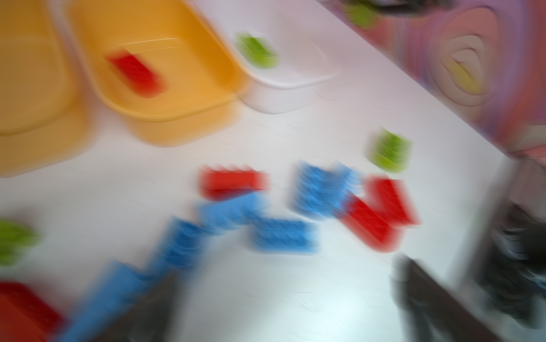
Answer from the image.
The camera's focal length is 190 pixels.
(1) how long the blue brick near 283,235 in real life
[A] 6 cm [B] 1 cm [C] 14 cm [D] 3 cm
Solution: [A] 6 cm
